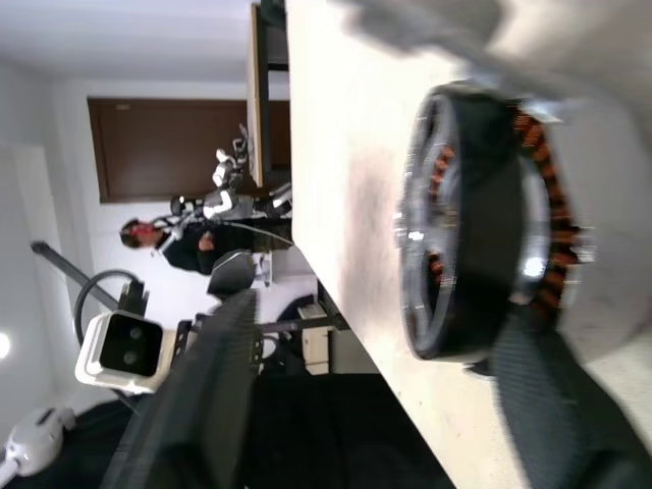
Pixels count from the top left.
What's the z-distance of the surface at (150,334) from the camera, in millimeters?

Close to 289 mm.

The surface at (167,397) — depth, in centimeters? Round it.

About 7 cm from the camera.

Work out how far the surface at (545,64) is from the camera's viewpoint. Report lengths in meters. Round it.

I'd estimate 0.16 m.

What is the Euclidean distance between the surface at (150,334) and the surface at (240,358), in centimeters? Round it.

roughly 24 cm

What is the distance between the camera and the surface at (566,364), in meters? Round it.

Estimated at 0.07 m.

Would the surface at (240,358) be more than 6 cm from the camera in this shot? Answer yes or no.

yes

